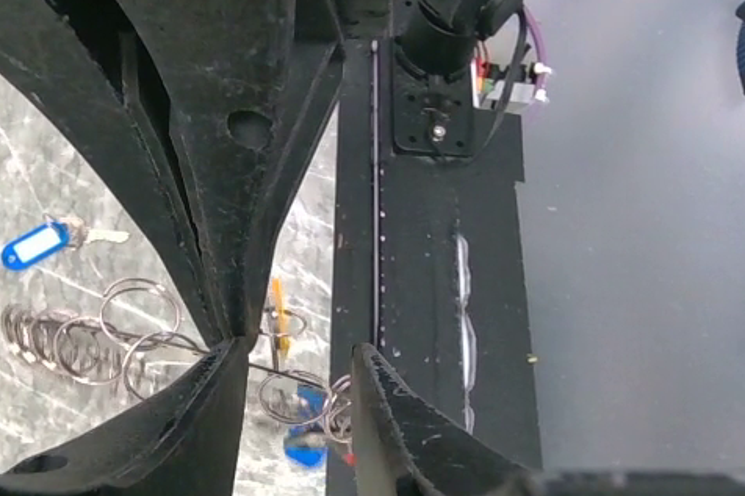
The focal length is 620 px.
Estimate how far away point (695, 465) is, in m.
0.45
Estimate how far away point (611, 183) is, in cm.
52.2
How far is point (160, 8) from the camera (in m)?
0.07
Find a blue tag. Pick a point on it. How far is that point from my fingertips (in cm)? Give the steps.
Where the fingertips would meet: at (296, 355), depth ≈ 14.9 cm
Blue tag: at (49, 238), depth ≈ 44.1 cm
Forward = object depth − fingertip depth = 44.1 − 14.9 = 29.2 cm
Right of the fingertips ≈ -19.0 cm
Down from the fingertips ≈ -4.9 cm
Straight-line distance = √(forward² + right² + down²) = √(29.2² + (-19.0)² + (-4.9)²) = 35.2 cm
